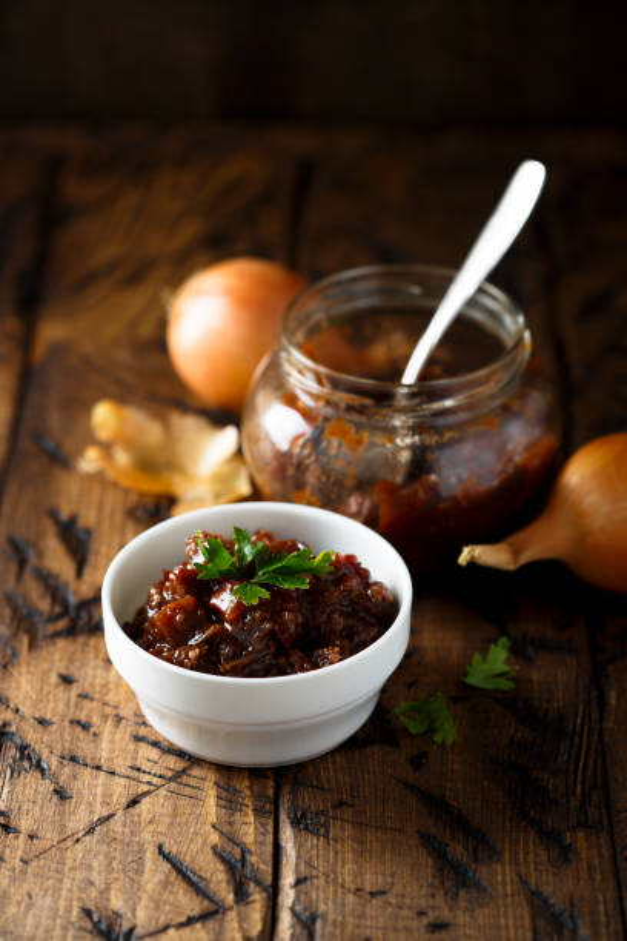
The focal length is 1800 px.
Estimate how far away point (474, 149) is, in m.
0.914
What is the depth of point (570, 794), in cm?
54.6
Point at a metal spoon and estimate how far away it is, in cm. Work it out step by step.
Location: (481, 259)
Edge pixels: (403, 383), (541, 163)
Size in pixels = √((541 − 403)² + (383 − 163)²) = 260 px
Real size ≈ 8.9 cm
Distance from the camera = focal length × real size ÷ size in pixels = 1800 × 8.9 ÷ 260 = 61.6 cm
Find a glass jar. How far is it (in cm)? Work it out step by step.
Location: (394, 426)
Edge pixels: (268, 359), (550, 469)
Size in pixels = √((550 − 268)² + (469 − 359)²) = 303 px
Real size ≈ 10.4 cm
Distance from the camera = focal length × real size ÷ size in pixels = 1800 × 10.4 ÷ 303 = 61.8 cm
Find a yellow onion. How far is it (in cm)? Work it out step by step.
Location: (228, 325)
Edge pixels: (192, 391), (263, 260)
Size in pixels = √((263 − 192)² + (391 − 260)²) = 149 px
Real size ≈ 5.8 cm
Distance from the camera = focal length × real size ÷ size in pixels = 1800 × 5.8 ÷ 149 = 70.1 cm
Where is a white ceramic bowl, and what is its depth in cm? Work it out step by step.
Location: (254, 700)
Edge pixels: (106, 635), (401, 657)
Size in pixels = √((401 − 106)² + (657 − 635)²) = 296 px
Real size ≈ 8.9 cm
Distance from the camera = focal length × real size ÷ size in pixels = 1800 × 8.9 ÷ 296 = 54.1 cm
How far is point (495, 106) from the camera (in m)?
0.928
